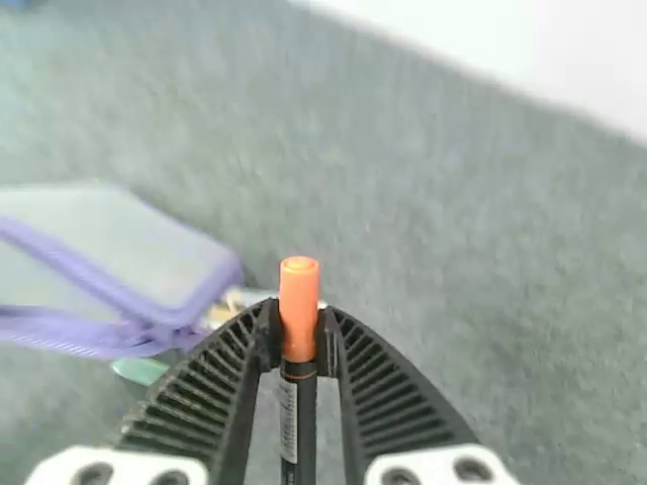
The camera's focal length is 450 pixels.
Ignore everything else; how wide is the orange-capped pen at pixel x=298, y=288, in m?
0.011 m.
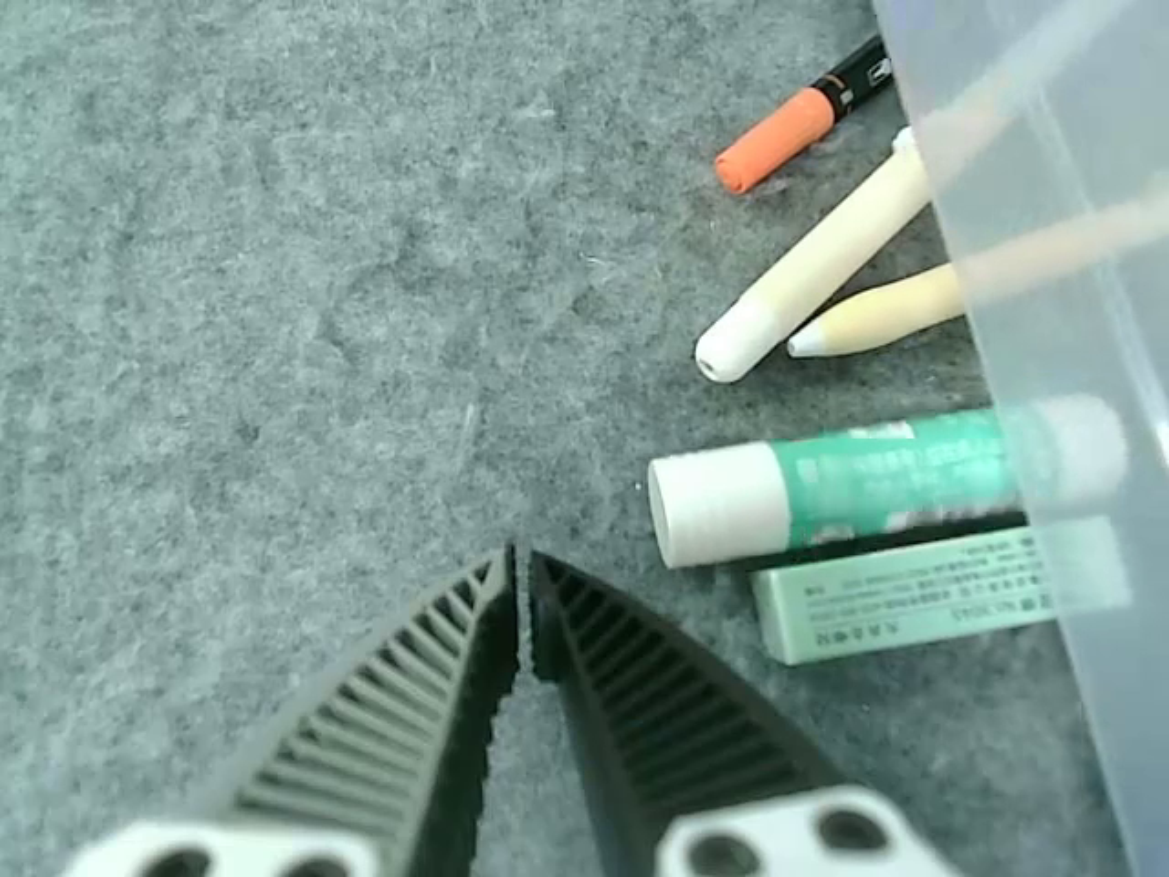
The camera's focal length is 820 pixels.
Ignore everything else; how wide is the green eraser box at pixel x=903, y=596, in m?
0.015 m.
